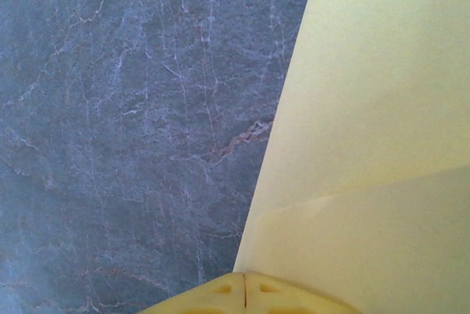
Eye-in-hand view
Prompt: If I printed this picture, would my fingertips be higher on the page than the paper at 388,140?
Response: no

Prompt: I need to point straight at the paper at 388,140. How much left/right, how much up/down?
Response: right: 0.028m and up: 0.051m

